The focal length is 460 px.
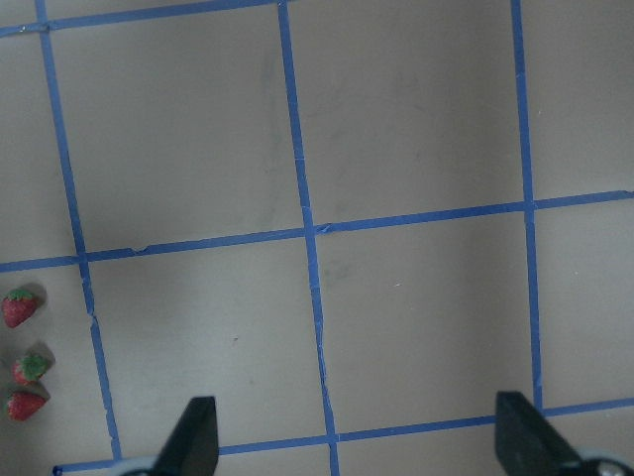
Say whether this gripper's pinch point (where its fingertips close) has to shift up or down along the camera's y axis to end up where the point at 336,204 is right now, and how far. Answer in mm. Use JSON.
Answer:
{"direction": "up", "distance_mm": 94}

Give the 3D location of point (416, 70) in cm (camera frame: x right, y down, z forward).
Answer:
(10.0, -17.2, 47.0)

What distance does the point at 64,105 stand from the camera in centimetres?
46.9

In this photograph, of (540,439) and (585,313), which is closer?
(540,439)

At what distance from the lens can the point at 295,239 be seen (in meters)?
0.489

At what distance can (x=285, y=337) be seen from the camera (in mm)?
502

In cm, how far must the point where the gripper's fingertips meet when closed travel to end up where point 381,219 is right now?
34.1

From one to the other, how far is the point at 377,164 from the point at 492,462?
1.186 feet

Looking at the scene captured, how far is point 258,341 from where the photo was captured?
0.501 m

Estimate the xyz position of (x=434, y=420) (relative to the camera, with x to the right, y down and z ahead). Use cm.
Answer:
(13.0, 20.3, 51.5)

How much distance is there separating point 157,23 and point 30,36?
12.9 cm

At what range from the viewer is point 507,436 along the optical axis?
0.136m

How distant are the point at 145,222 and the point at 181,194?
0.049 metres

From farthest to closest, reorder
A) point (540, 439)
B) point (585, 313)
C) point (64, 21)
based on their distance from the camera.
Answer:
point (585, 313), point (64, 21), point (540, 439)

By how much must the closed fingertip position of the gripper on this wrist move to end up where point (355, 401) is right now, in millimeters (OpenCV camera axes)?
(29, 122, 350)

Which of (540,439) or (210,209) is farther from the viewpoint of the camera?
(210,209)

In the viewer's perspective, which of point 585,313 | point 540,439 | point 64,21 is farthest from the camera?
point 585,313

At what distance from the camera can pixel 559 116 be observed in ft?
1.567

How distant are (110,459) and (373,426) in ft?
0.975

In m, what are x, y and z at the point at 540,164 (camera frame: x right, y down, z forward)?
(0.233, -0.079, 0.483)

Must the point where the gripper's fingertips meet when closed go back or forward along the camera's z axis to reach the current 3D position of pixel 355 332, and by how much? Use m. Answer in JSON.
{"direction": "forward", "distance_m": 0.341}

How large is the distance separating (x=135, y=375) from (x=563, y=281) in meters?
0.477

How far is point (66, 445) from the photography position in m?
0.510

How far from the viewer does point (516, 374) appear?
510mm

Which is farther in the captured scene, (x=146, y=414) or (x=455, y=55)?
(x=146, y=414)

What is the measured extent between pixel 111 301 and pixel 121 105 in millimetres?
206

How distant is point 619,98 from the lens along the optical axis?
47.6cm
